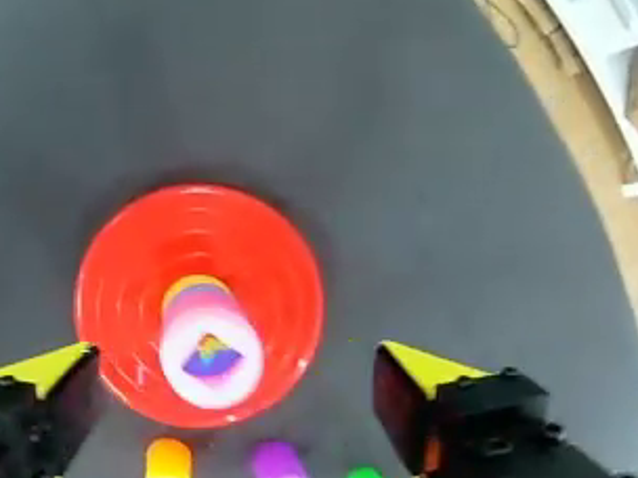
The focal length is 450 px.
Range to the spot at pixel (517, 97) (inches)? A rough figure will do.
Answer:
about 15 in
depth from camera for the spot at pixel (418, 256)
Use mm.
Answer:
about 354 mm
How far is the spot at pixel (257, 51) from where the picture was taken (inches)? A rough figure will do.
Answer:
about 13 in
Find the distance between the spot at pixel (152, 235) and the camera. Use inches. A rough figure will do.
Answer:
about 11 in
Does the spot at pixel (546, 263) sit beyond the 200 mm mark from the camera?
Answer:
yep
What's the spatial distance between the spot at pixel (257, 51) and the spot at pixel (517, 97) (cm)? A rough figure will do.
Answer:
about 26 cm
